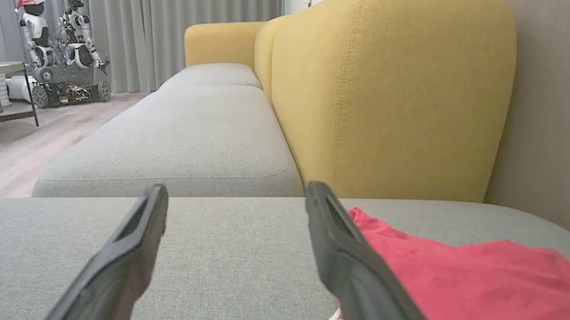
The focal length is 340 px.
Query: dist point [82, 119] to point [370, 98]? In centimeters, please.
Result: 252.2
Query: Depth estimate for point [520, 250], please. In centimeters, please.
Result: 31.9
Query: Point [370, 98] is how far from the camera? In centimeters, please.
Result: 57.8
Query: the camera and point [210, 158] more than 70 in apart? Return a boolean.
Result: false
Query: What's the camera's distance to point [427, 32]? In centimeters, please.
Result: 55.4
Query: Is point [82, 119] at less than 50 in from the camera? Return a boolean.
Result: false
